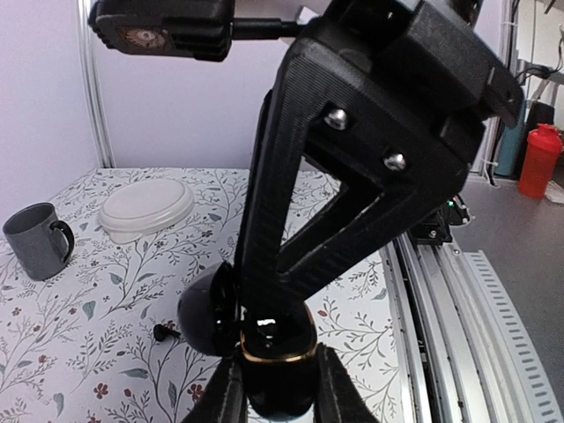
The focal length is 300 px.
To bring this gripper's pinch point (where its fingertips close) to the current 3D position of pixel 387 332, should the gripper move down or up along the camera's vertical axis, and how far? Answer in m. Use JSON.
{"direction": "down", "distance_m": 0.078}

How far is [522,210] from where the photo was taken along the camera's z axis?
1.598 ft

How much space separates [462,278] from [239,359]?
366mm

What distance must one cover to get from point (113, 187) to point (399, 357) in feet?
2.120

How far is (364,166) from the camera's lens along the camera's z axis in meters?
0.086

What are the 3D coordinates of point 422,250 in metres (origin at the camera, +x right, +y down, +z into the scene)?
(0.207, 0.062, 0.399)

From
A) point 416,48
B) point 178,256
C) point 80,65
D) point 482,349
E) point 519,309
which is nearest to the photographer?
point 416,48

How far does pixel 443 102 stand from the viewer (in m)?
0.072

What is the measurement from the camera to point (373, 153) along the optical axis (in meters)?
0.080

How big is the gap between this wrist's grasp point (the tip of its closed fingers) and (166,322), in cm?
25.2

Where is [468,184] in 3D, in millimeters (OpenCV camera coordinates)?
(428, -52, 589)

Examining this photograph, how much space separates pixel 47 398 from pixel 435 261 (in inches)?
19.53

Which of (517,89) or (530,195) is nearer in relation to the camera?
(517,89)

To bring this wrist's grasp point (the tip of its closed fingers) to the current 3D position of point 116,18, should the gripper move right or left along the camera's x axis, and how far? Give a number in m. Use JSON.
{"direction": "left", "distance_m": 0.055}

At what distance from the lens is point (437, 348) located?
0.255 metres

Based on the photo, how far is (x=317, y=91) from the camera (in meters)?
0.071

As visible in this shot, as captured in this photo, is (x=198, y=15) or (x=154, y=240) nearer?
(x=198, y=15)

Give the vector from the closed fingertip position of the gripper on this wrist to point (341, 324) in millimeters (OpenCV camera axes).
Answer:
(65, 72, 203)

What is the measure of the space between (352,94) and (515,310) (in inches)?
14.84

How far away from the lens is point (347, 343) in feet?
0.902

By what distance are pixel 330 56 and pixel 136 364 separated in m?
0.306

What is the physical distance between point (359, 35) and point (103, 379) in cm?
32.9

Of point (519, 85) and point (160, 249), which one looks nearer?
point (519, 85)

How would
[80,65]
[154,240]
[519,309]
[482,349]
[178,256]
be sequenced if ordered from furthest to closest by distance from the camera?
[80,65] > [154,240] > [178,256] > [519,309] > [482,349]

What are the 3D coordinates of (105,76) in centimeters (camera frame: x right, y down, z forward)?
(-46.4, -35.1, 65.8)

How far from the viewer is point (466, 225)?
1.477ft

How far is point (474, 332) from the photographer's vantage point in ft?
0.866
